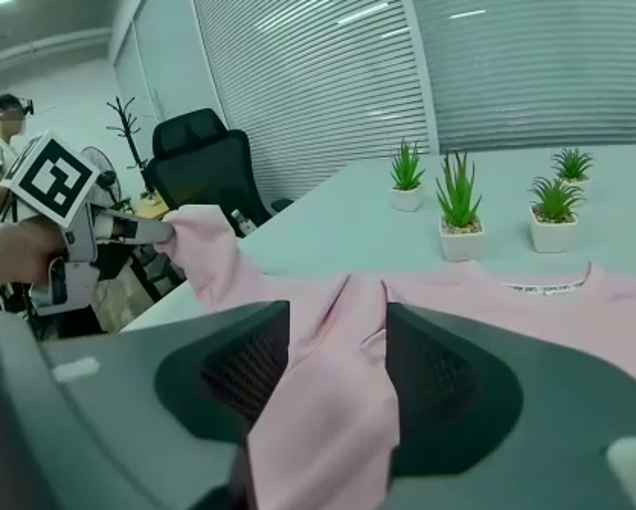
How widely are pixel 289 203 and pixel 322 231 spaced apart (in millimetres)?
593

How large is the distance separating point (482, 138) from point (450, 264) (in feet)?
1.911

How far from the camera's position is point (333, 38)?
0.585 metres

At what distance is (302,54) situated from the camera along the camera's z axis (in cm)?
68.0

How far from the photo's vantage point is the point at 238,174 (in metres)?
1.087

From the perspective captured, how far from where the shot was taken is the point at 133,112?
175.7 cm

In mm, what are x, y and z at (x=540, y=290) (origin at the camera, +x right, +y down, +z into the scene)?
(228, 52, 186)

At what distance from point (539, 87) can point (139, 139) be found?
9.935ft

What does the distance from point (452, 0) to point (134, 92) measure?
2.797 metres

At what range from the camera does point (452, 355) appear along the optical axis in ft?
0.203

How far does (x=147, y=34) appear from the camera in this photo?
111.7cm

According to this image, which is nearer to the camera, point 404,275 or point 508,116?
point 404,275

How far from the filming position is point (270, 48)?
0.728 meters

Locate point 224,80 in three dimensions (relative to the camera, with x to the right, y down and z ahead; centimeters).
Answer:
(-53.6, -90.9, 97.9)

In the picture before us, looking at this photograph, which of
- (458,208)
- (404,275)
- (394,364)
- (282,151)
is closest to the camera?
(394,364)

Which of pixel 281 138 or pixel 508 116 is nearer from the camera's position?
pixel 508 116

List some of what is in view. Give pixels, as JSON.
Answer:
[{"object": "shirt", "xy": [325, 422]}]

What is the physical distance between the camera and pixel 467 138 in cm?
58.2
